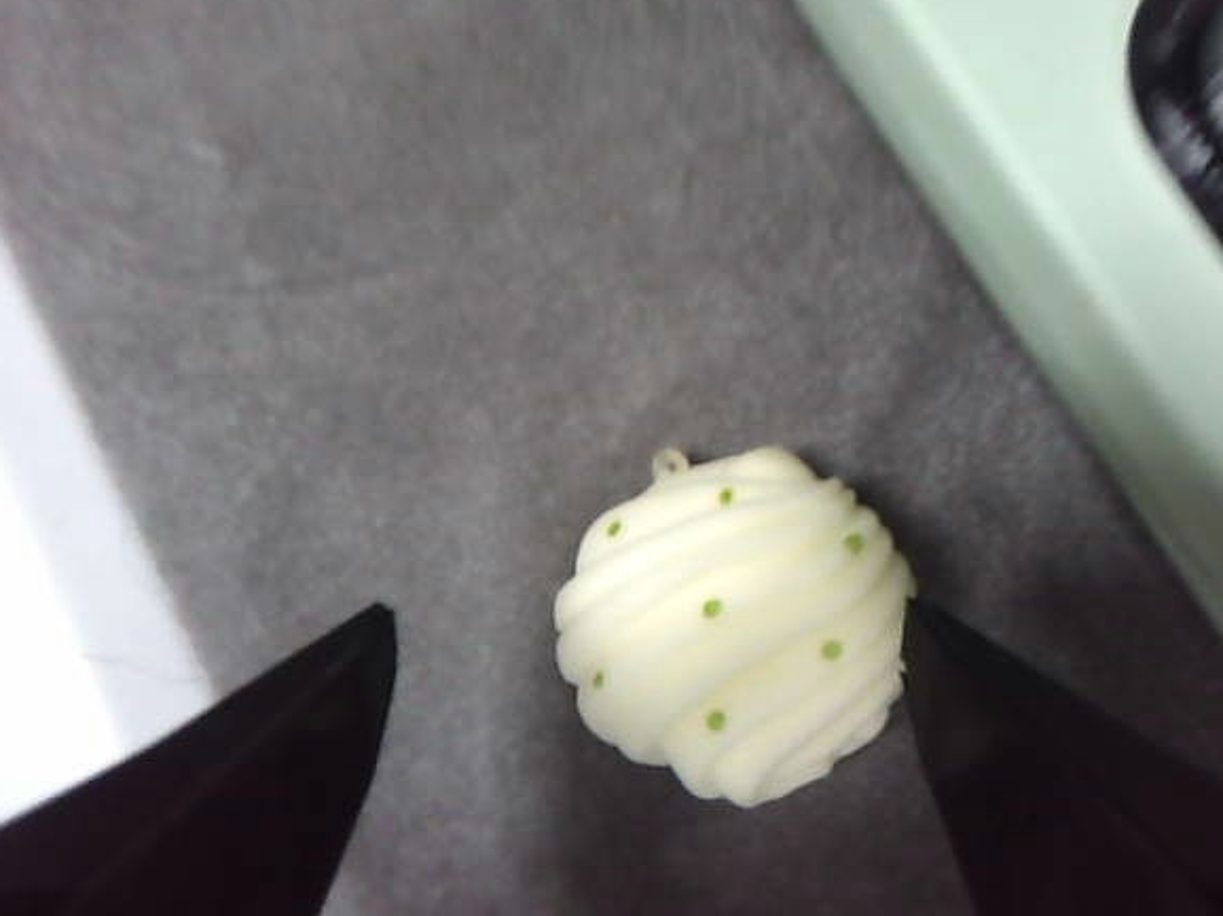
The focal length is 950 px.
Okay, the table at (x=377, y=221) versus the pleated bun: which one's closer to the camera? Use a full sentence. Checking the table against the pleated bun, the one with less depth is the pleated bun.
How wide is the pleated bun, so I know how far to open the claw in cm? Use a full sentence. The physical width of the pleated bun comes out to 5 centimeters.
